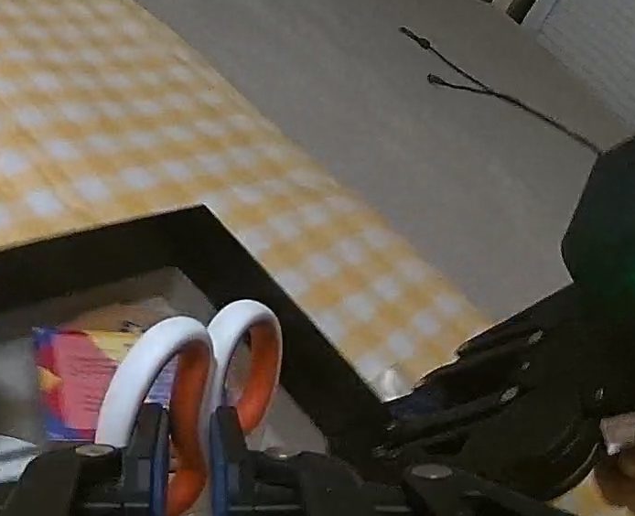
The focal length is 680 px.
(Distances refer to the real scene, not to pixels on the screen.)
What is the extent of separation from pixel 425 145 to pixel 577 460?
57.9 cm

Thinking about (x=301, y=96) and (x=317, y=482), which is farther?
(x=301, y=96)

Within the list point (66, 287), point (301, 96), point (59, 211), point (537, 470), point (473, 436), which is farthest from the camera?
point (301, 96)

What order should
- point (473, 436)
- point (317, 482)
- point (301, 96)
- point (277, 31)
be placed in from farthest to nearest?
1. point (277, 31)
2. point (301, 96)
3. point (473, 436)
4. point (317, 482)

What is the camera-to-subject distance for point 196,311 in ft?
1.208

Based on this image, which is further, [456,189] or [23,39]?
[456,189]

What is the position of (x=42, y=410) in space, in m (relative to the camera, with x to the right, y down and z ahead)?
(-0.112, 0.064, 0.263)

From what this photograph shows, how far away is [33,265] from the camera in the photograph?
289 millimetres

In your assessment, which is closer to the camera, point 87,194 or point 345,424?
point 345,424

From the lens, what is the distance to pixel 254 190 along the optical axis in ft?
1.686

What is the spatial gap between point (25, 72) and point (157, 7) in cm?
25.5

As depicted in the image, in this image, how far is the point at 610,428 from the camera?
20.4cm

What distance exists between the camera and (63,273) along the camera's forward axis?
0.308m

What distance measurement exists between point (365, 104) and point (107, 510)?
69.0 cm

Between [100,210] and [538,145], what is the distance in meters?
0.705

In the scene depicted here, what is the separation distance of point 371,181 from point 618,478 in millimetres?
414

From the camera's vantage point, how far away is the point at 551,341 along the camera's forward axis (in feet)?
0.842

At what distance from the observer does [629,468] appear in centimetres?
23.4

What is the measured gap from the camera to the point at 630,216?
18.0 cm

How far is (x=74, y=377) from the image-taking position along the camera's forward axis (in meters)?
0.282

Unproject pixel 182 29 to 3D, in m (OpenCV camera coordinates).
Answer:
(-0.135, -0.238, 0.678)

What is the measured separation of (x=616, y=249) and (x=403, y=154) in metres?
0.523

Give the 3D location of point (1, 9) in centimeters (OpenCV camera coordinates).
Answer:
(-27.5, -22.5, 53.8)
